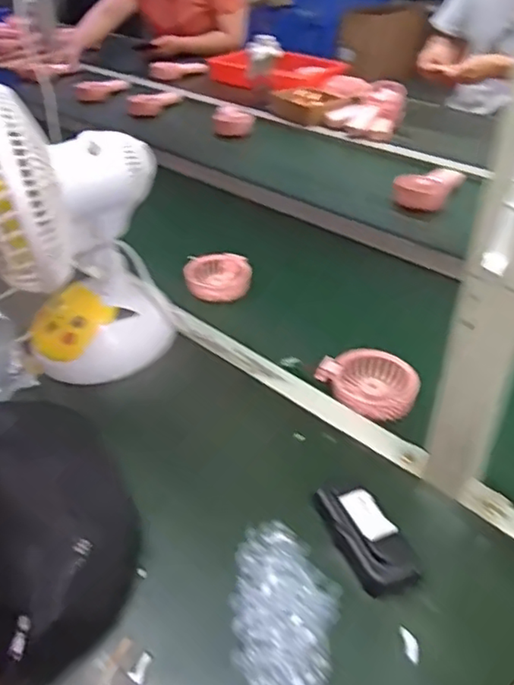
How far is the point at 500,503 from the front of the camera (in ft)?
1.886

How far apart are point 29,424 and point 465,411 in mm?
387

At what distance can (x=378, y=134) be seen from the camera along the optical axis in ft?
4.361

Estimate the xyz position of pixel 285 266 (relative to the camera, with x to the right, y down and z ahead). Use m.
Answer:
(0.052, -0.145, 1.128)

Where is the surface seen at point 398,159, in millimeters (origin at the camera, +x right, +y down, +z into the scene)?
(333, -434, 1404)

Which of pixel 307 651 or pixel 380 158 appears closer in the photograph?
pixel 307 651

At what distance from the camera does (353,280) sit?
1208 millimetres

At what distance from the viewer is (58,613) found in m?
0.443

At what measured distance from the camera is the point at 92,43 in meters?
1.925

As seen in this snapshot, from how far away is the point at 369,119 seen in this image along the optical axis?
4.536 feet

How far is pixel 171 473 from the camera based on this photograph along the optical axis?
580mm

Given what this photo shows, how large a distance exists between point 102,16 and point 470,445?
1.994 metres

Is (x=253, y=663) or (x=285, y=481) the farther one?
(x=285, y=481)

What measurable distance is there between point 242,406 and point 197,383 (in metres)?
0.054

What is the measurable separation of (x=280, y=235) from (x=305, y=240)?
59 mm

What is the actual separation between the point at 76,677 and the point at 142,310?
1.217ft

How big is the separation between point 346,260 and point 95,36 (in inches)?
55.25

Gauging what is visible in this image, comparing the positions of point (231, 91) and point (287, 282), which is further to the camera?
point (231, 91)

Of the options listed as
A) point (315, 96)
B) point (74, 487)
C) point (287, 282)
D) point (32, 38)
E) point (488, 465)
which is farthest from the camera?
point (32, 38)

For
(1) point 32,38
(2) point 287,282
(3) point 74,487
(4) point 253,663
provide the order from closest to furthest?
(4) point 253,663, (3) point 74,487, (2) point 287,282, (1) point 32,38

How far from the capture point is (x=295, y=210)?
3.874 ft

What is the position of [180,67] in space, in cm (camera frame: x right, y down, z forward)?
(-23.6, -84.7, 176.7)

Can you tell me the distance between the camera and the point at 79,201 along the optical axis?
0.583 meters
